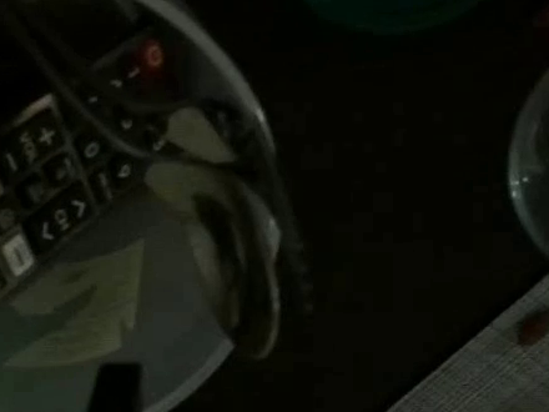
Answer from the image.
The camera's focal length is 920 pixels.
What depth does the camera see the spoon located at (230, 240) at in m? 0.206m.
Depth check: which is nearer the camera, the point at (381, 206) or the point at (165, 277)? The point at (165, 277).
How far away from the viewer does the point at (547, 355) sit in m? 0.370m.
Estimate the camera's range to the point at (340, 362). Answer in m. 0.363m.
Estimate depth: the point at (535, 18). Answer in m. 0.308m.
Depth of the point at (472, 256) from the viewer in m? 0.347m.
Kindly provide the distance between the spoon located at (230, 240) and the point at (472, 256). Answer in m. 0.164m.
